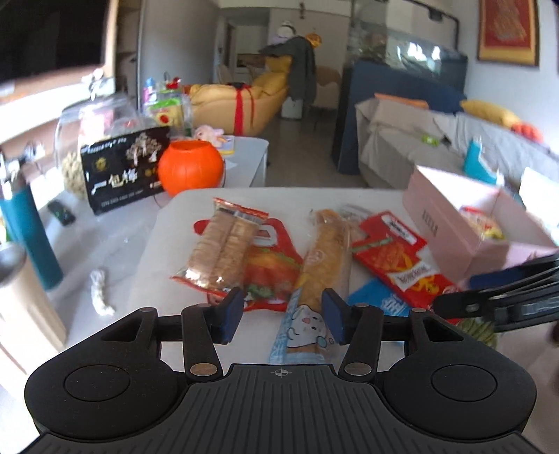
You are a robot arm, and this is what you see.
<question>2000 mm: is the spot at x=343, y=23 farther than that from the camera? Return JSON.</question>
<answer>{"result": true}</answer>
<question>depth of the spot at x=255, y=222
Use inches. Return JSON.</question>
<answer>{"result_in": 9.0}</answer>
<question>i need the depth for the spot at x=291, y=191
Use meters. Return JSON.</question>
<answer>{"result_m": 0.378}</answer>
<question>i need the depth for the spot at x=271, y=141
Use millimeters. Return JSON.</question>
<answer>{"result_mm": 2556}</answer>
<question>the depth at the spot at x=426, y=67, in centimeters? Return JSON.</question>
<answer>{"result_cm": 156.7}</answer>
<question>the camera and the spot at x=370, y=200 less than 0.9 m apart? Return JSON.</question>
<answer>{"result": true}</answer>
